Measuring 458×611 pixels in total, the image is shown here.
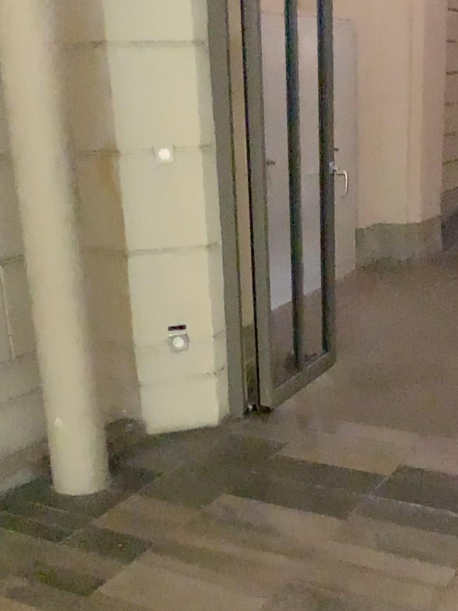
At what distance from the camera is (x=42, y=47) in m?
3.06

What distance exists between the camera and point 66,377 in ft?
10.6

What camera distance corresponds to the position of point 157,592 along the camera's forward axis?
2626 mm

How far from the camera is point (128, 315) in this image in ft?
12.4

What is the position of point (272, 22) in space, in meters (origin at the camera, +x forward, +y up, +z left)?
(4.03, 1.25, -0.20)

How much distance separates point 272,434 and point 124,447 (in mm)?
649

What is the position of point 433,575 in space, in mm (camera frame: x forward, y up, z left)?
(2615, -827, -628)

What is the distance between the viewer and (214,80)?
3.69 meters

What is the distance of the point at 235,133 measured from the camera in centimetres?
383

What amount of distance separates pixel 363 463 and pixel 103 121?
1.72m

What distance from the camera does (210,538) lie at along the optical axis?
2942 mm

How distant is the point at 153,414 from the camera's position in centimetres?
387

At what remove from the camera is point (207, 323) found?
3.91m

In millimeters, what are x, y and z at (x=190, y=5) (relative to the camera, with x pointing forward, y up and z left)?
(3542, 1155, 147)
